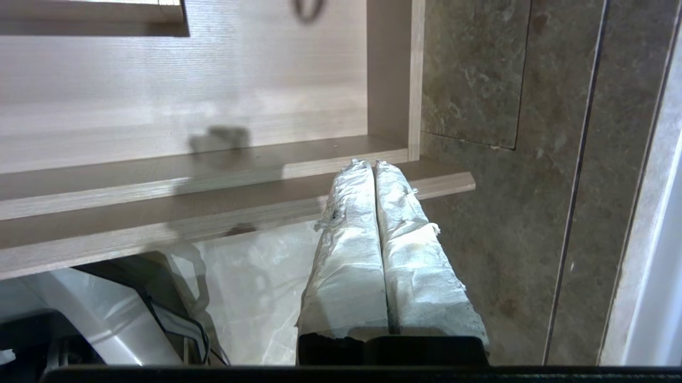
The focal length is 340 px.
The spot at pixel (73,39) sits 371 millimeters from the camera.
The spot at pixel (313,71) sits 478 millimeters from the camera.
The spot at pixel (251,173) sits 378 millimeters from the camera.
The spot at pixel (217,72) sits 435 millimeters from the camera.
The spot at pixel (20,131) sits 375 millimeters from the camera.
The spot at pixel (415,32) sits 404 millimeters from the camera.
